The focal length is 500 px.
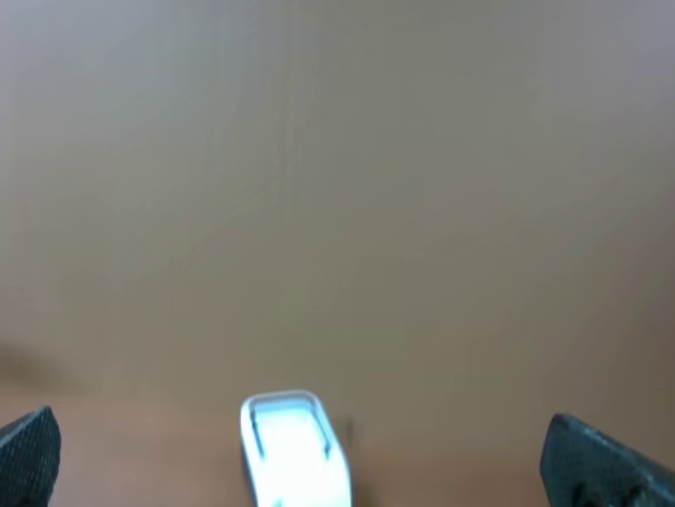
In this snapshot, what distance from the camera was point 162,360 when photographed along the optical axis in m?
0.699

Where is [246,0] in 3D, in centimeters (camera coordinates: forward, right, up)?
(61.5, -11.4, 31.5)

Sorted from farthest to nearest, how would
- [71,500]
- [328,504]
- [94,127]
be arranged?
1. [94,127]
2. [71,500]
3. [328,504]

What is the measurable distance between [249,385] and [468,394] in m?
0.286

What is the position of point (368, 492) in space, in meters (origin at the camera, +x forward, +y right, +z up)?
(0.559, 0.034, -0.266)

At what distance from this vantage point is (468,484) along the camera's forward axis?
23.00 inches

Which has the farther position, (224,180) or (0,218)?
(0,218)

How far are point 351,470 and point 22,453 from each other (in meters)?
0.574

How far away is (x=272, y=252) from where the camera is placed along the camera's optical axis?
650mm

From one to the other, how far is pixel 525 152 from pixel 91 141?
56.6 cm

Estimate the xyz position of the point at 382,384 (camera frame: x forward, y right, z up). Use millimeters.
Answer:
(646, 56, -167)

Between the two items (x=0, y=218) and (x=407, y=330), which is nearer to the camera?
(x=407, y=330)

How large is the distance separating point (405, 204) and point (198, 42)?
1.106 ft

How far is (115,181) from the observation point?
0.677 meters

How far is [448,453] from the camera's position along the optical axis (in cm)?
64.2

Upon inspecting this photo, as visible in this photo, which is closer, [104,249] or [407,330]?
[407,330]

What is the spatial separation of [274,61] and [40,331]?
531 millimetres

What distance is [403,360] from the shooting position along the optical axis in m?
0.637

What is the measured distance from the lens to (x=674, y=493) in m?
0.068

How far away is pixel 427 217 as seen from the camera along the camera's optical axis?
1.999ft

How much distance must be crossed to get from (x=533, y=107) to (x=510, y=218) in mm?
126

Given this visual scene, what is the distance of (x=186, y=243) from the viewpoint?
67.0 centimetres

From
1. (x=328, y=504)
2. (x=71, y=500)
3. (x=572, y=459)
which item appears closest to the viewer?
(x=572, y=459)
